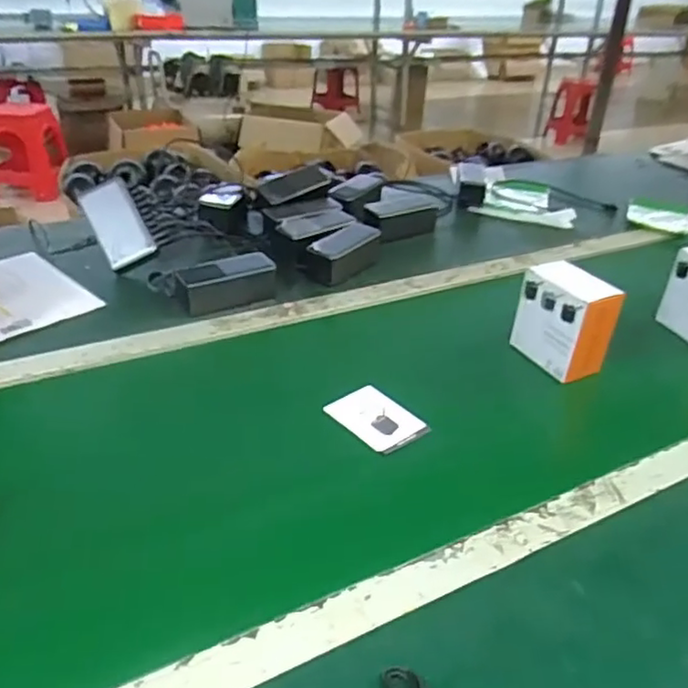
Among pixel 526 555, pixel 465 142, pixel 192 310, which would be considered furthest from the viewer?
pixel 465 142

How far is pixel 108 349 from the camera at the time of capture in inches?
29.43

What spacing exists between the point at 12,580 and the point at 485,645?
38.3cm

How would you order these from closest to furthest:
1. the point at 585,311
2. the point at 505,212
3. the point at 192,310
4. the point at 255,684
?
the point at 255,684 < the point at 585,311 < the point at 192,310 < the point at 505,212

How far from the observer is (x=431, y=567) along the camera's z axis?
0.514m

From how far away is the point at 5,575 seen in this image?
1.715 feet

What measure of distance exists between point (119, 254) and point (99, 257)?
0.042 meters

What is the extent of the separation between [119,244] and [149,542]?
0.455m

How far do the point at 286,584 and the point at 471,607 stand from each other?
180mm

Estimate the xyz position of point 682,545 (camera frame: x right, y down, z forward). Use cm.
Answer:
(29.5, 17.6, 55.5)

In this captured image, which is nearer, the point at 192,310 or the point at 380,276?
the point at 192,310

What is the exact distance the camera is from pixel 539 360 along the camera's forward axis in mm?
773

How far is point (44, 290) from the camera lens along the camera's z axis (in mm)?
857

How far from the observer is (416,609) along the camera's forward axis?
18.97 inches

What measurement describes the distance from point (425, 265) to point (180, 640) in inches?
28.26

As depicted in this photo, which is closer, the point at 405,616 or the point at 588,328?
the point at 405,616

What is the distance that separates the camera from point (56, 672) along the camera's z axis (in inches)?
20.29

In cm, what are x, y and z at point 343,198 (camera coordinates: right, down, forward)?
(-0.1, -24.9, 108.7)

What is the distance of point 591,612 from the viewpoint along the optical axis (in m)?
0.504

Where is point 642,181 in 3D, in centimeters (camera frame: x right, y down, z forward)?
(70.7, -38.5, 150.1)

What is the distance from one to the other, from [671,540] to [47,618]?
53.5 cm

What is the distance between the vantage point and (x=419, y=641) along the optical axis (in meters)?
0.463

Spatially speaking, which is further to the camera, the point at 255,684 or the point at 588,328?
the point at 588,328
